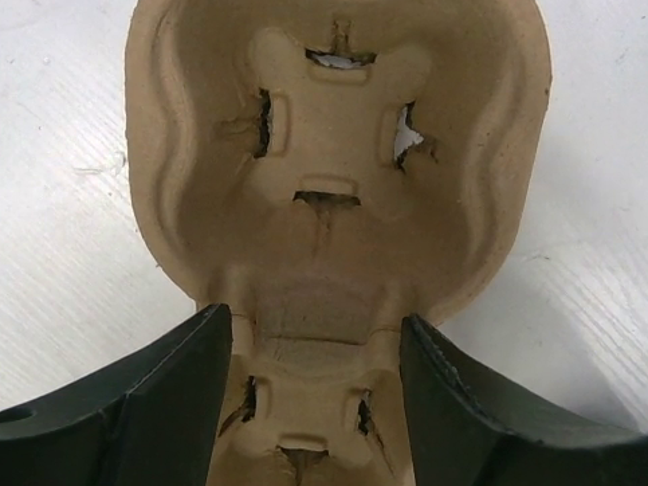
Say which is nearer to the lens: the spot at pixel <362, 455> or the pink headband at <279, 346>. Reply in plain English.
I can't answer that: there isn't a pink headband in the photo.
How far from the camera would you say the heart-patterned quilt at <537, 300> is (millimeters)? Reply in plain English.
I can't find the heart-patterned quilt in this picture.
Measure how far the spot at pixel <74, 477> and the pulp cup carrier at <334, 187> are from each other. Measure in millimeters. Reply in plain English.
My estimate is 131 mm.
